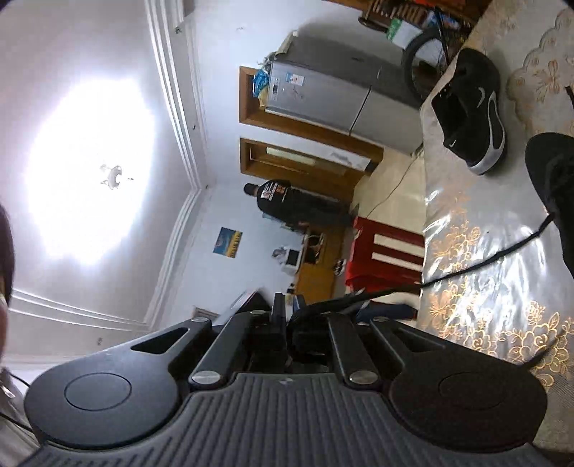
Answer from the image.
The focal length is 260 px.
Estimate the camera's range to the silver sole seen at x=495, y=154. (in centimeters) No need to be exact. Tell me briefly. The depth of the silver sole seen at x=495, y=154 is 32cm.
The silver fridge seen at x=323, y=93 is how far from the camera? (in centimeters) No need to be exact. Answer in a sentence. The range from the camera to the silver fridge seen at x=323, y=93 is 183cm.
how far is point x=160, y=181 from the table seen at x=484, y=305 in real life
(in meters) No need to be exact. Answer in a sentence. The 3D distance between the table seen at x=484, y=305 and point x=160, y=181 comes to 3.22m.
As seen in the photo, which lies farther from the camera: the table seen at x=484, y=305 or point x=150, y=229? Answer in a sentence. Between the table seen at x=484, y=305 and point x=150, y=229, the greater distance from the camera belongs to point x=150, y=229.
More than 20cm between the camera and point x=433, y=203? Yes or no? Yes
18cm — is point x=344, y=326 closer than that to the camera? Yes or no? Yes
